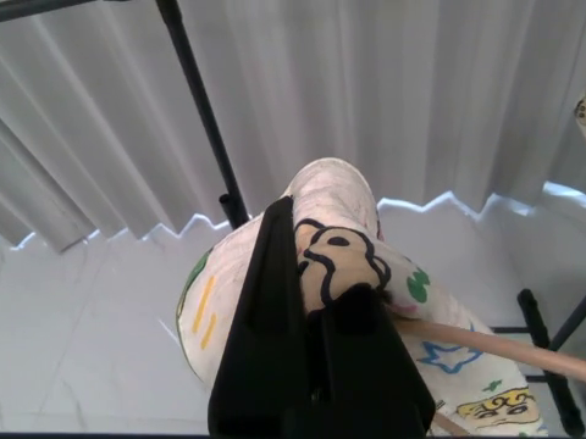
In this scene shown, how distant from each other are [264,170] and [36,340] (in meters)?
1.083

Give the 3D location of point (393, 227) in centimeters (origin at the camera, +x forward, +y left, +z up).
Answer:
(153.2, -37.3, -3.2)

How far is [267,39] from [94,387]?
48.78 inches

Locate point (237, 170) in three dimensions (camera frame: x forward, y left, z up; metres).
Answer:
(1.429, 0.206, 0.177)

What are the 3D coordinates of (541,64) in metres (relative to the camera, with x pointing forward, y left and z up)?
(1.121, -0.666, 0.420)

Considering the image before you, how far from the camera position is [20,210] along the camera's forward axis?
1539 mm

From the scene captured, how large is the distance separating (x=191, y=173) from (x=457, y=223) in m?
1.000

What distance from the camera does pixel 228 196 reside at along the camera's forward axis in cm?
72.2

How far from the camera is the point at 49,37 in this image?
41.27 inches

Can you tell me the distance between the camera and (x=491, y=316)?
1.265m

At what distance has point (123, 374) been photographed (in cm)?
129.8

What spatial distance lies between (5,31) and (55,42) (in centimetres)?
12.7

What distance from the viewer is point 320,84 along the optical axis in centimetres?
119.7

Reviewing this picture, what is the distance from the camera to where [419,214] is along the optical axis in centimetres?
154.8

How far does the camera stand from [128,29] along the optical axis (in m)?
1.062

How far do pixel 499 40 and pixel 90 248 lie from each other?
1656mm

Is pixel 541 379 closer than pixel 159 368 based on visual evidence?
Yes

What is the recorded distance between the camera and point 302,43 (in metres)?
1.097

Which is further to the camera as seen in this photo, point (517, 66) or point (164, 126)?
point (164, 126)

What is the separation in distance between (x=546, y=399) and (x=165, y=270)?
129.1 centimetres
